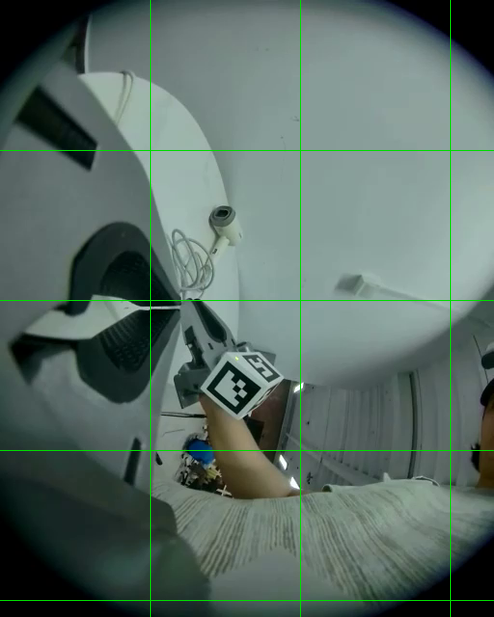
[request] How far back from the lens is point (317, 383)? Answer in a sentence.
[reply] That's 195.6 cm.
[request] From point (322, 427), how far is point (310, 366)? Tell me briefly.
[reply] 270.6 cm or so.
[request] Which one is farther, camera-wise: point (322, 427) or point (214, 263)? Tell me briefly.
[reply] Looks like point (322, 427).
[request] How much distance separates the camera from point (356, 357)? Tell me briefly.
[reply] About 101.8 cm.
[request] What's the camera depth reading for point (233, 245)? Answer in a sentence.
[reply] That's 44.4 cm.
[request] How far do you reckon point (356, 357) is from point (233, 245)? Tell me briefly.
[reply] About 126.8 cm.
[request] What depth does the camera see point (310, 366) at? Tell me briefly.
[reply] Maybe 142.7 cm.
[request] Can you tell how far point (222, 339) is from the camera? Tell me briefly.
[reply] 24.2 cm.
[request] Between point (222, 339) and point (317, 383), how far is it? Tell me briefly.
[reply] 232.1 cm
